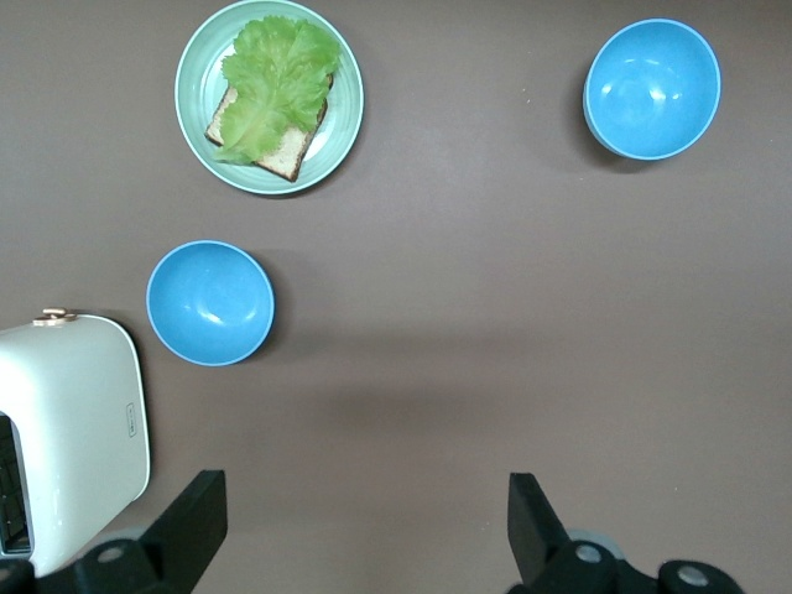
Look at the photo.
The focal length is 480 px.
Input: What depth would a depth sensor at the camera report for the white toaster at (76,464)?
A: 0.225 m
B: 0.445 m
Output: B
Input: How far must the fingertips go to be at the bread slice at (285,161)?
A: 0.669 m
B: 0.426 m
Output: B
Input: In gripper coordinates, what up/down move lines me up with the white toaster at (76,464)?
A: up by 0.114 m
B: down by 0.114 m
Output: B
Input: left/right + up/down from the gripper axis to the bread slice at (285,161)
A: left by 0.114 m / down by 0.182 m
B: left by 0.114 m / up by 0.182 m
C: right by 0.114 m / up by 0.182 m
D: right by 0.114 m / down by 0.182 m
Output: B
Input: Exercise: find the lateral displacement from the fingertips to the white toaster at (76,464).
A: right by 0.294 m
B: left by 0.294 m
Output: B
